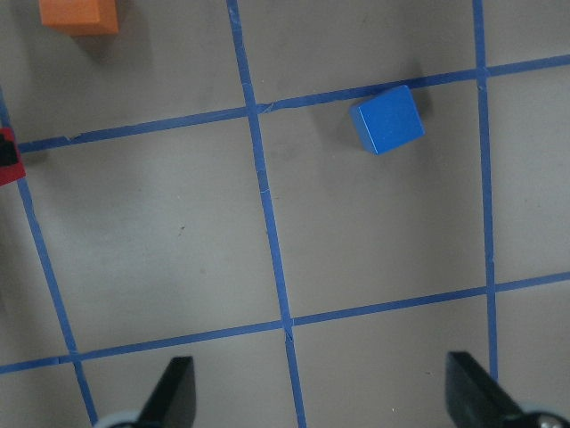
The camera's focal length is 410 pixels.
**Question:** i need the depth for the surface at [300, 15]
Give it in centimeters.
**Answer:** Roughly 40.4 cm.

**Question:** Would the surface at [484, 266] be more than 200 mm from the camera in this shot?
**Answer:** Yes.

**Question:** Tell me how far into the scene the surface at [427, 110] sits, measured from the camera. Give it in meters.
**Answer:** Estimated at 0.429 m.

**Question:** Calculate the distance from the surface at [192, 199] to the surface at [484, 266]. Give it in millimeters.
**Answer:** They're about 337 mm apart.

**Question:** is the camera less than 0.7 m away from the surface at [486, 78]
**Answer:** Yes.

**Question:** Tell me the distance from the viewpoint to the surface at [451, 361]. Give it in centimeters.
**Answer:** Estimated at 13.9 cm.

